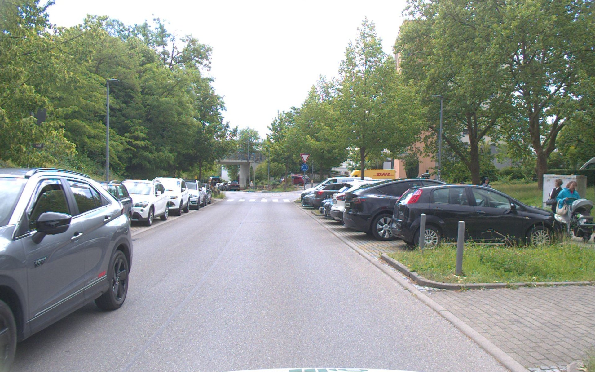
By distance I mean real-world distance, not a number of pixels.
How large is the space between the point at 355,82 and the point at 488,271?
1679 cm

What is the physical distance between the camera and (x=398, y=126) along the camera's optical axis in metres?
23.3

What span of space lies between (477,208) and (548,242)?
5.41 ft

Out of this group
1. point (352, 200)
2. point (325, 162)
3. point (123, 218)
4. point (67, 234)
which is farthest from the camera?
point (325, 162)

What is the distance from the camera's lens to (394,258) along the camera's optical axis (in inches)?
383

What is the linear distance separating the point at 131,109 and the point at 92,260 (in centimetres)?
3182

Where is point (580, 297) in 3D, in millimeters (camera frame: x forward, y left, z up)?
(6479, -3597, -1416)

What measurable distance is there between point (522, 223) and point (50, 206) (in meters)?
9.52

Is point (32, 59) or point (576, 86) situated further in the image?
point (576, 86)

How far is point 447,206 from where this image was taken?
11.1 metres

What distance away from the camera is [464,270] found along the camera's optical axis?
7948 millimetres

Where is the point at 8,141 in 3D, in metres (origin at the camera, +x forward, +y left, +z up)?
(8.57, 5.04, 0.67)

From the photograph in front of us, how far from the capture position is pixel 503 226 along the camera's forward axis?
1110 cm

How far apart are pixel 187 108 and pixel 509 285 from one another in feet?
108

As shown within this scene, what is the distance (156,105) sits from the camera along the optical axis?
3432 cm

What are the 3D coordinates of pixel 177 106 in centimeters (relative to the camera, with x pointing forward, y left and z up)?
(3484, 872, 510)

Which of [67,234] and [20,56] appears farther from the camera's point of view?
[20,56]

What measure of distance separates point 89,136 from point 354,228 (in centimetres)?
2036

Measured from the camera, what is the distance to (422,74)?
44168mm

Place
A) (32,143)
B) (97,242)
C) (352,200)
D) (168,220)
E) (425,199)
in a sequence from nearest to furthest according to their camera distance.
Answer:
(97,242), (32,143), (425,199), (352,200), (168,220)

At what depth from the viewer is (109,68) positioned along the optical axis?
40.0 m

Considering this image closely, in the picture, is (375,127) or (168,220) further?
(375,127)

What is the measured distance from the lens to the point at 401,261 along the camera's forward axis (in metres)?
9.26
